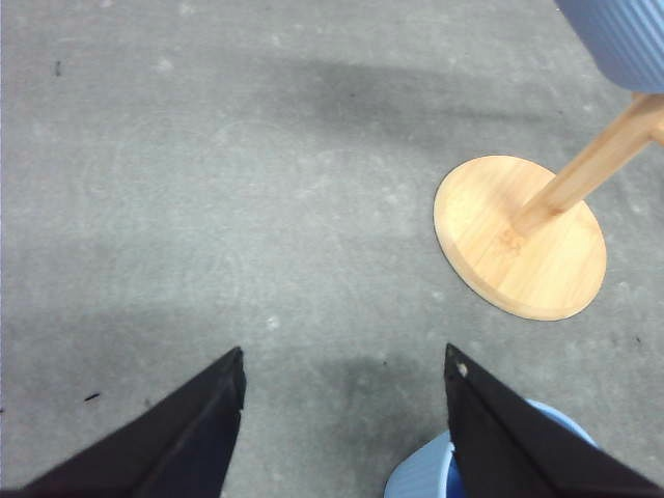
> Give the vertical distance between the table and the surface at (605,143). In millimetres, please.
118 millimetres.
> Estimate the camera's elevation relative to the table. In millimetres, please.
300 millimetres.
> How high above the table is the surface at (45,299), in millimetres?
0 millimetres.
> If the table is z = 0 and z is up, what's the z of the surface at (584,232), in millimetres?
15 millimetres.
